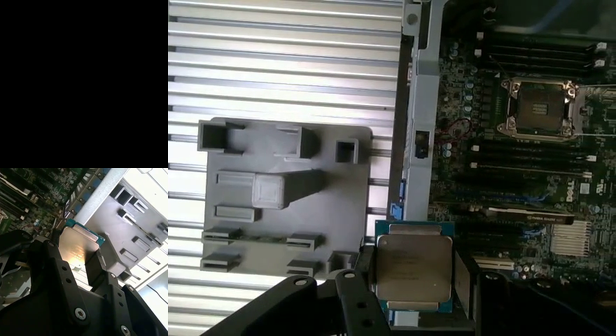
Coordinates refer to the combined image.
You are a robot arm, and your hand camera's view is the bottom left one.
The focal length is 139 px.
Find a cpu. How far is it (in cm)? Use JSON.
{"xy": [80, 246], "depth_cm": 14.6}
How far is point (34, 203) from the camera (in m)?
0.247
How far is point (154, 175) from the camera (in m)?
0.307
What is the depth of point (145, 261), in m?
0.429
